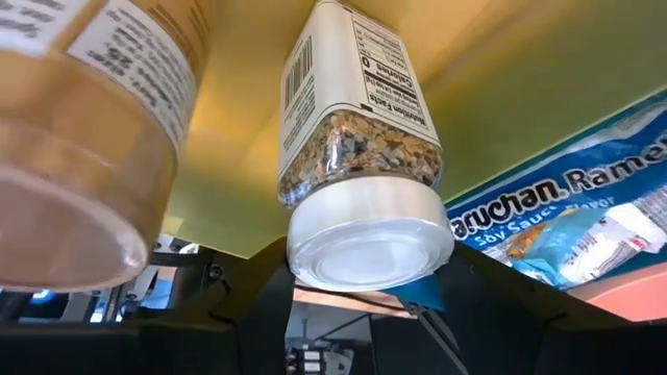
| further back: the spot at (x=639, y=317) or the spot at (x=285, y=284) | The spot at (x=639, y=317) |
| the spot at (x=526, y=86) depth from viewpoint | 14.6 cm |
| the spot at (x=618, y=84) range from camera | 11.7 cm |
